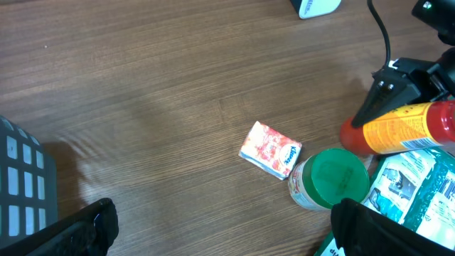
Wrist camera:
### Width across the small red-and-white tissue packet, please.
Around 7.4 cm, I'd say.

### The small red-and-white tissue packet at x=269, y=149 and the printed label at x=395, y=132: distance?
It's about 15.0 cm.

### Depth estimate for the small red-and-white tissue packet, please.
Roughly 31.6 cm from the viewpoint.

